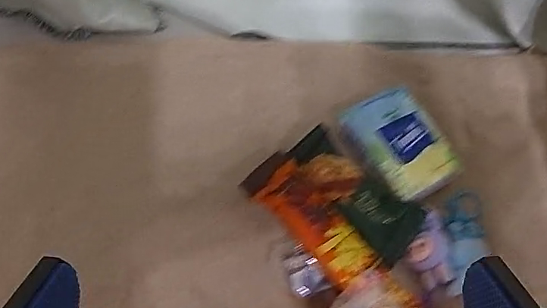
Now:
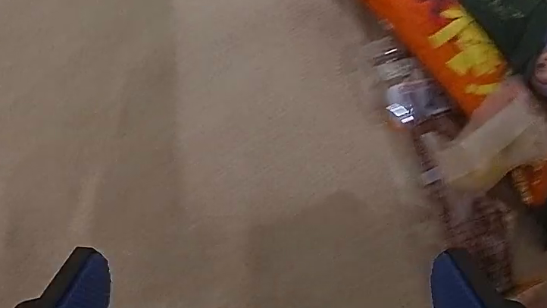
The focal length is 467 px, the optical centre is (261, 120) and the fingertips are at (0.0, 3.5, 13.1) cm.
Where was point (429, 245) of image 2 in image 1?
out of view
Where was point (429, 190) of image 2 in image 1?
out of view
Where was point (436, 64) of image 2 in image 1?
[322, 260]
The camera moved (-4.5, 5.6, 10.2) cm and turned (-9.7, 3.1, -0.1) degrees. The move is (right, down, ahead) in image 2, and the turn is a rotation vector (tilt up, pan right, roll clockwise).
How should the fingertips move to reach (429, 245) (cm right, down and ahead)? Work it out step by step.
Same point in image 1: out of view, so can't triangulate
Depth: about 15.1 cm
Right of the camera: about 5.9 cm
Down from the camera: about 4.3 cm
Offset = (right, down, depth) - fingertips = (5.9, 4.3, 15.1) - (0.0, 3.5, 13.1) = (5.9, 0.8, 2.0) cm
Would the fingertips close on that exact spot? no
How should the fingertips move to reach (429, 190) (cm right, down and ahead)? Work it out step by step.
Same point in image 1: out of view, so can't triangulate
Depth: about 15.9 cm
Right of the camera: about 6.0 cm
Down from the camera: about 2.5 cm
Offset = (right, down, depth) - fingertips = (6.0, 2.5, 15.9) - (0.0, 3.5, 13.1) = (6.0, -1.0, 2.8) cm
Would the fingertips close on that exact spot? no
